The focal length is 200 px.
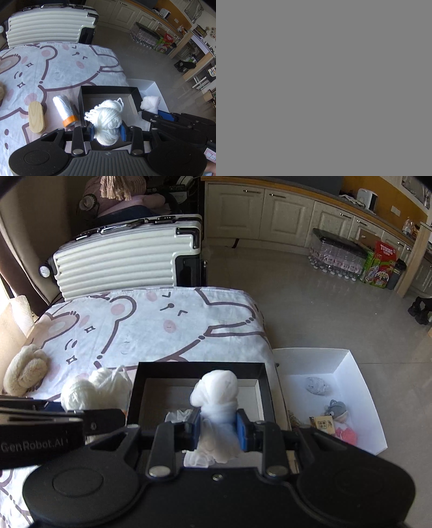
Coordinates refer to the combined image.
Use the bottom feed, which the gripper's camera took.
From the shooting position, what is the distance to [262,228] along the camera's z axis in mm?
1114

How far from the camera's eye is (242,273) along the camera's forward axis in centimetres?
98.8

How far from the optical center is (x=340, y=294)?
0.963m

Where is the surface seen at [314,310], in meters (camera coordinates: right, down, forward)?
(0.436, -0.242, 0.832)

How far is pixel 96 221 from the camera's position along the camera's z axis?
0.523m

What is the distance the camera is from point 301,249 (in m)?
1.217

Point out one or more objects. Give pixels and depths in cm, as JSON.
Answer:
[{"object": "suitcase", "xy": [127, 262], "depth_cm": 47.1}, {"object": "cloth", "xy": [151, 327], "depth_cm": 44.6}, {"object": "box", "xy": [200, 367], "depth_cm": 31.6}]

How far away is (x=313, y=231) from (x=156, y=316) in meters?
1.268

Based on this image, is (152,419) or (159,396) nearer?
(152,419)

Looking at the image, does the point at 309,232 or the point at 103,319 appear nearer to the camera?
the point at 103,319

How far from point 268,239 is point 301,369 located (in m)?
1.073

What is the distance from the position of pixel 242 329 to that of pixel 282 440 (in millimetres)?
394

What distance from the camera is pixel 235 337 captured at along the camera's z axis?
43.6 centimetres

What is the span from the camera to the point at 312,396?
0.536m

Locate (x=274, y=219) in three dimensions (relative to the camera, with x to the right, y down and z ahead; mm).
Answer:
(360, -957, 1051)

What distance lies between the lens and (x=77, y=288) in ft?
1.638

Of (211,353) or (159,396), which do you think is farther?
(211,353)

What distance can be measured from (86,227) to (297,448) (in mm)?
950
